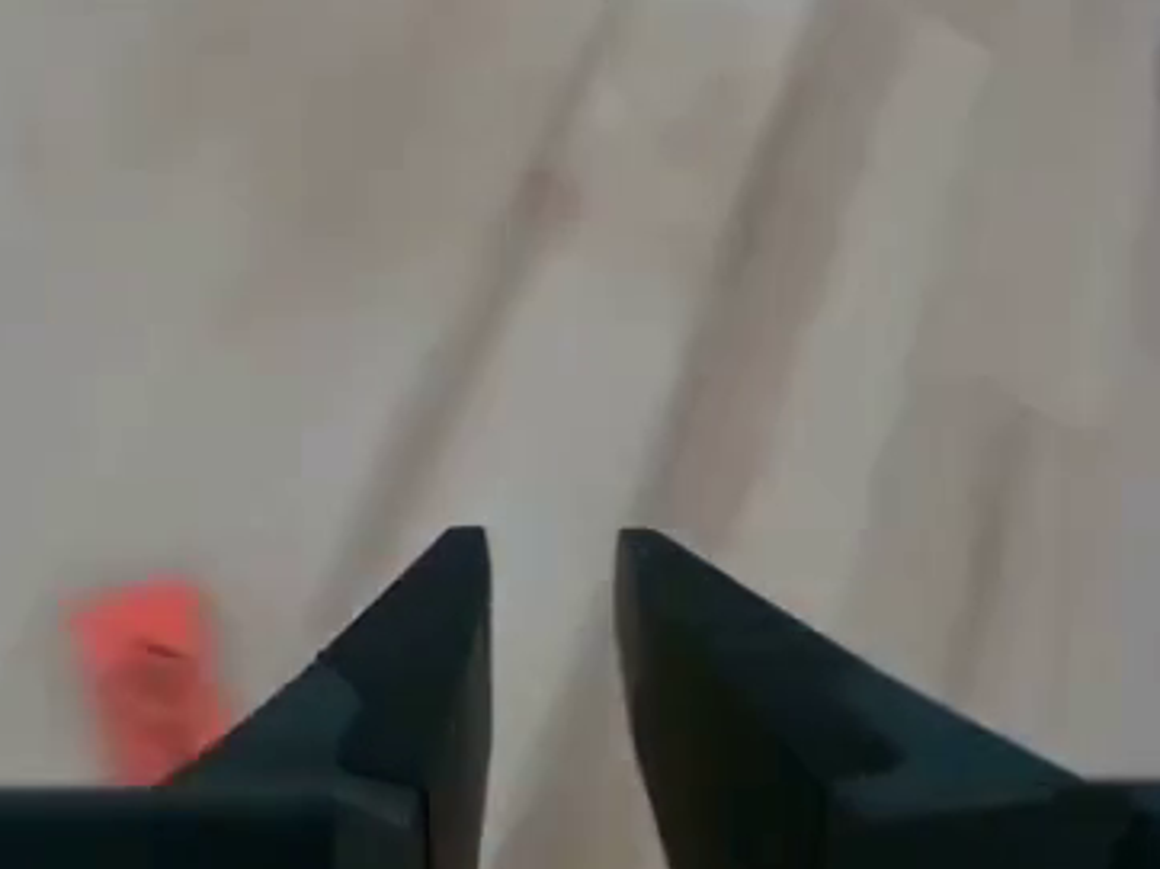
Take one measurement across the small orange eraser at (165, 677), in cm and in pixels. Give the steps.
Real span ≈ 2.1 cm
Edge pixels: (93, 697), (217, 663)
Apparent span = √((217 - 93)² + (697 - 663)²) = 129 px
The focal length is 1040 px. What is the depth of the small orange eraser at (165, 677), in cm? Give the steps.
Distance = focal length · real span / apparent span = 1040 · 2.1 / 129 = 16.9 cm
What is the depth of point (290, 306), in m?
0.218
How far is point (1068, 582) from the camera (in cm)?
21.5
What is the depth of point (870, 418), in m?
0.225
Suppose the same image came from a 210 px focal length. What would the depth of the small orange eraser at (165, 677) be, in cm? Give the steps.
Distance = focal length · real span / apparent span = 210 · 2.1 / 129 = 3.4 cm
